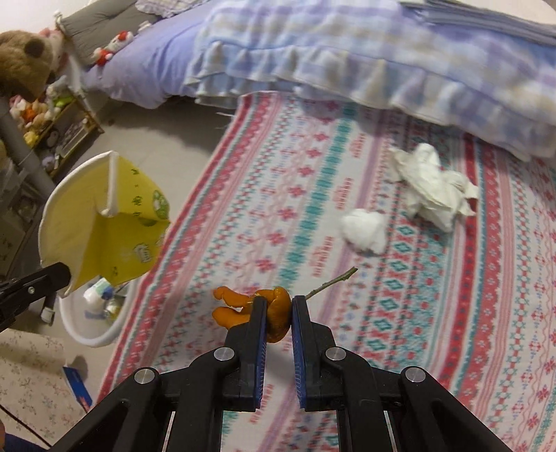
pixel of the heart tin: heart tin not visible
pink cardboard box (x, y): not found
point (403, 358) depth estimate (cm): 14
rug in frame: yes
